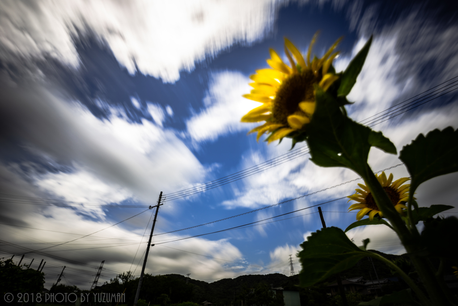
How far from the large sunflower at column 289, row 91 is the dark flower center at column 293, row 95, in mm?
About 11 millimeters.
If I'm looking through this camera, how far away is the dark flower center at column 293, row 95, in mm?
About 380 millimeters.
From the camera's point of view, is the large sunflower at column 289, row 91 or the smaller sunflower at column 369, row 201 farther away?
The smaller sunflower.
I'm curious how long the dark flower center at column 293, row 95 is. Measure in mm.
About 103 millimeters.
